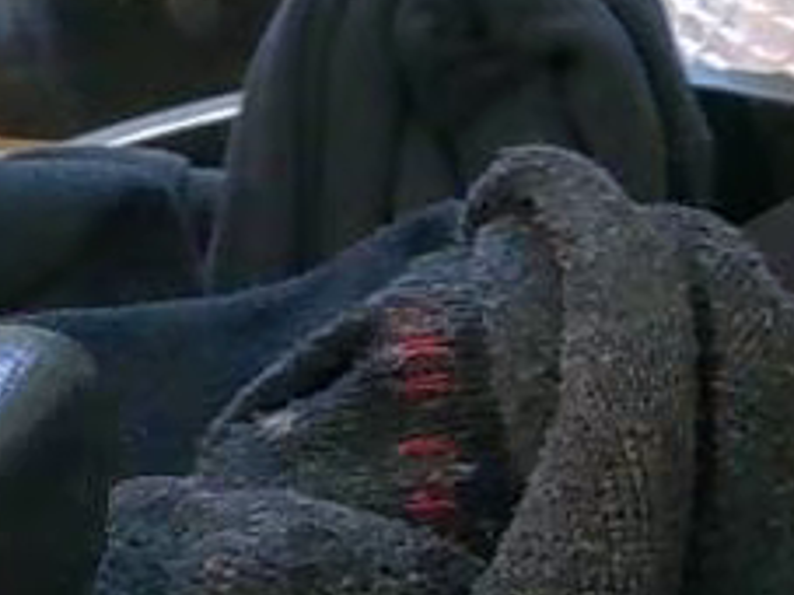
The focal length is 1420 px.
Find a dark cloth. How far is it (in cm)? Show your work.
Location: (473, 22)
Endpoints: (241, 98), (665, 20)
Size in pixels = √((665 - 241)² + (98 - 20)²) = 431 px
Physical size ≈ 6.7 cm
Depth = focal length · physical size / size in pixels = 1420 · 6.7 / 431 = 22.1 cm
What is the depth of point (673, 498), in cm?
11.5
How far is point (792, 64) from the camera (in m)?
0.278
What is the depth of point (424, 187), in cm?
21.7
